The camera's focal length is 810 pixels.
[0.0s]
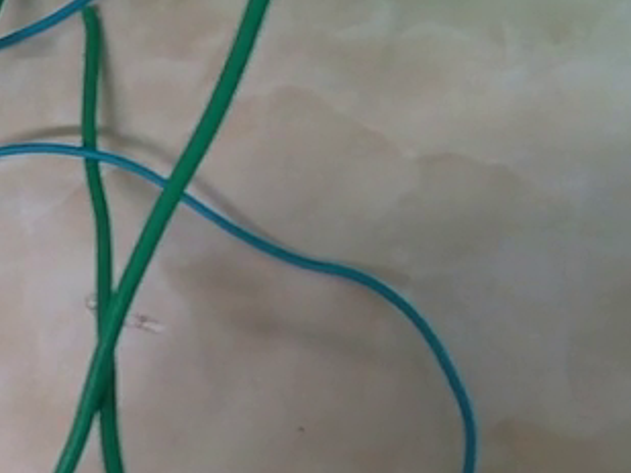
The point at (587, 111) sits 0.148 m from the camera.
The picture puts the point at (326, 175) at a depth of 0.153 m.
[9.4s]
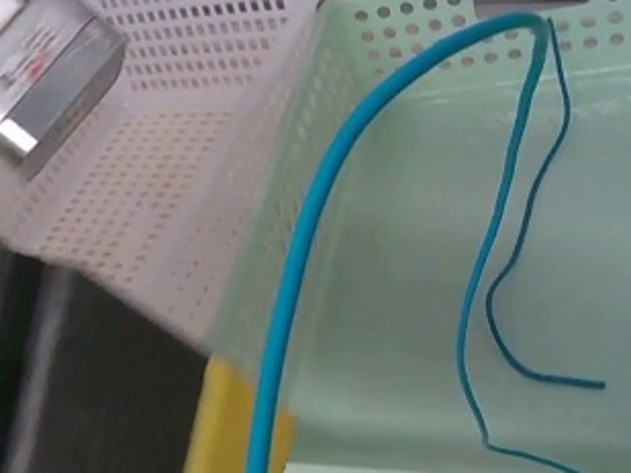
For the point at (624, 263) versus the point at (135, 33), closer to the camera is the point at (624, 263).
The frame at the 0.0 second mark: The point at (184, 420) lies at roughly 0.148 m from the camera.
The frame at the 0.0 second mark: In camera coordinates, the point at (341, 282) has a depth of 0.149 m.
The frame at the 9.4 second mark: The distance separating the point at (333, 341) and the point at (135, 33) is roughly 0.323 m.
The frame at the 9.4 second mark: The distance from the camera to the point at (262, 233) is 0.416 m.
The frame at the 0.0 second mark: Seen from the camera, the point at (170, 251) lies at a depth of 0.155 m.
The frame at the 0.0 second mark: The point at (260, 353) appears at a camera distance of 0.148 m.
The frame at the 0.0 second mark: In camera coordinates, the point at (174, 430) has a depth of 0.148 m.
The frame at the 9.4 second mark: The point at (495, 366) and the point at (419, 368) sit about 0.038 m from each other.
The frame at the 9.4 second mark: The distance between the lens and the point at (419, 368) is 0.417 m.
